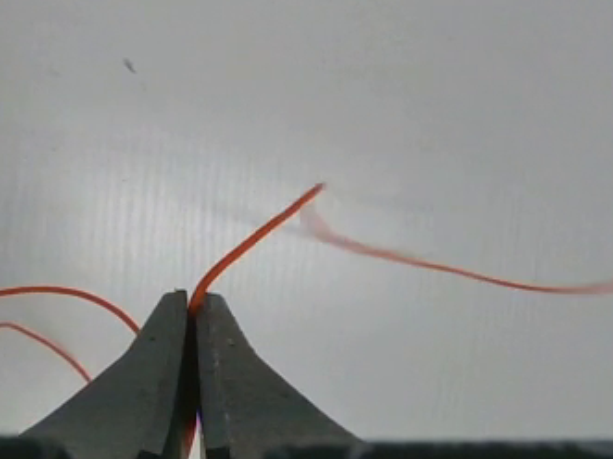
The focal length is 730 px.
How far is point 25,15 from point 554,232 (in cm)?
29.2

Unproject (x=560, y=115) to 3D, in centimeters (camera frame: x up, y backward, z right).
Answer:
(6.0, -40.7, 13.3)

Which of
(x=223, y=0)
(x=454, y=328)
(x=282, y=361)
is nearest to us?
(x=223, y=0)

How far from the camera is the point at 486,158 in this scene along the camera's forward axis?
1.285ft

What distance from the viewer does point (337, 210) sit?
0.363 meters

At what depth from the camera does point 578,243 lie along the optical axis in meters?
0.418

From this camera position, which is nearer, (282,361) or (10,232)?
(10,232)

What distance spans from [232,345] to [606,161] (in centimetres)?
35.7

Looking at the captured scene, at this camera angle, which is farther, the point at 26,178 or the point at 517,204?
the point at 517,204

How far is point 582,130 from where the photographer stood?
41.3 centimetres

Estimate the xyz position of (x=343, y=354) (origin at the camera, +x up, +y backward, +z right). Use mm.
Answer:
(-62, -371, 18)

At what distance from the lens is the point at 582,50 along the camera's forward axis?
1.341 feet

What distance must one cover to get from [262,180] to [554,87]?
0.556 ft

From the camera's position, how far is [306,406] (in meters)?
0.089

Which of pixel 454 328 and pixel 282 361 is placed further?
pixel 454 328

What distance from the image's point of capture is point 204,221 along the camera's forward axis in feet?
1.110

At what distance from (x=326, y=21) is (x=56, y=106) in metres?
0.135

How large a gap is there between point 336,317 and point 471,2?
17.3 centimetres

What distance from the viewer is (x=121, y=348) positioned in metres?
0.329

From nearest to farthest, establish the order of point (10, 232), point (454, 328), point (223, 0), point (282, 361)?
1. point (10, 232)
2. point (223, 0)
3. point (282, 361)
4. point (454, 328)

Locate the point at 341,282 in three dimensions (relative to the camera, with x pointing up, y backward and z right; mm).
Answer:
(-26, -367, 16)

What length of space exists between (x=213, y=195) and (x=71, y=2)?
0.108 meters

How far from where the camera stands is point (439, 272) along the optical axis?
15.25 inches
